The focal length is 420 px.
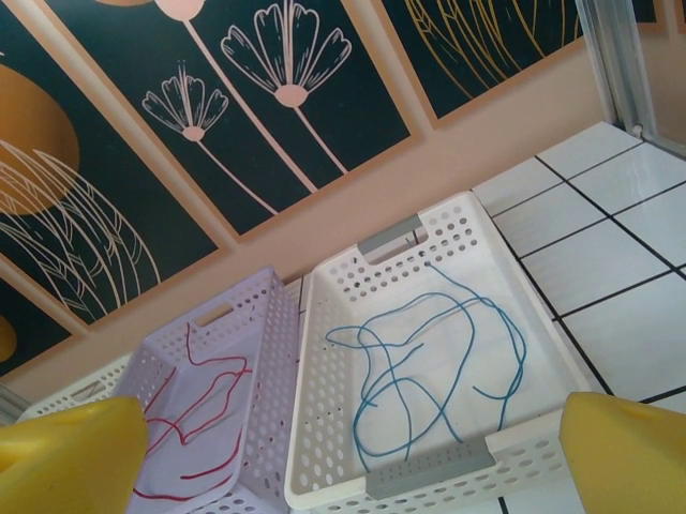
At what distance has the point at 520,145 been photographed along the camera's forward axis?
2.016 ft

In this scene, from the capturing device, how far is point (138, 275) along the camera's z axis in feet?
2.345

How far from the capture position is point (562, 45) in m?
0.548

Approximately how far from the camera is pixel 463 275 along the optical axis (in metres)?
0.485

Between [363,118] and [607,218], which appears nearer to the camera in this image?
[607,218]

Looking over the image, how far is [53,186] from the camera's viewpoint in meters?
0.629

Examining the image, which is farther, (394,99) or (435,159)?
(435,159)

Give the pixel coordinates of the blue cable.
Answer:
(429,364)

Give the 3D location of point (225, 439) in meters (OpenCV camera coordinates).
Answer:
(-0.137, 0.209, 0.494)

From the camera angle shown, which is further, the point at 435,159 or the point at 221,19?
the point at 435,159

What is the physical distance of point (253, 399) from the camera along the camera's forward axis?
0.399m

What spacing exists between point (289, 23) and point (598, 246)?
17.39 inches

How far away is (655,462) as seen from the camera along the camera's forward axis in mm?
66

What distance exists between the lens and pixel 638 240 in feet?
1.292

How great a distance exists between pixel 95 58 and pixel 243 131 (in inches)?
8.00

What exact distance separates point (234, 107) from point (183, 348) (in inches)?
14.59

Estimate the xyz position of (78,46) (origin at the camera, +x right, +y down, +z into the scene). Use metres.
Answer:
(-0.336, -0.274, 0.534)

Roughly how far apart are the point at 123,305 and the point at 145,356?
15.3 centimetres
